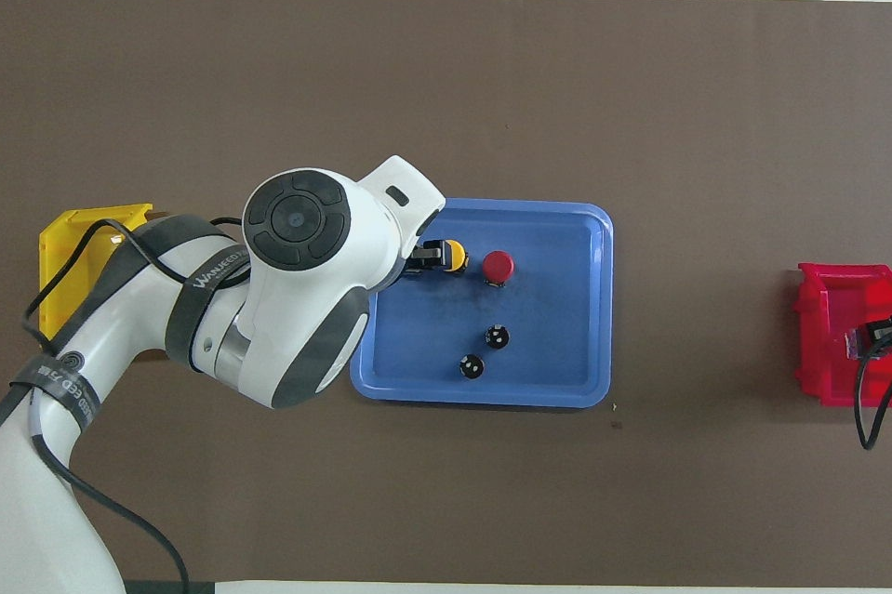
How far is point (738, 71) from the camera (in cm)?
88.6
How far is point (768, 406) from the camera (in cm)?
83.9
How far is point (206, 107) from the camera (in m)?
0.880
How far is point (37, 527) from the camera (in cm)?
34.2
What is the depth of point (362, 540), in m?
0.816
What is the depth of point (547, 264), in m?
0.853
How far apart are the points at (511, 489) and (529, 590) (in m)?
0.129
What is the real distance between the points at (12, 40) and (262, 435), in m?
0.664
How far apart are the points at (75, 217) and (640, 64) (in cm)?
78.2
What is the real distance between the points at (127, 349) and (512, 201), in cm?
50.1
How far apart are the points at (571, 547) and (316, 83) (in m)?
0.709
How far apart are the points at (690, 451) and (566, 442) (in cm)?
16.1
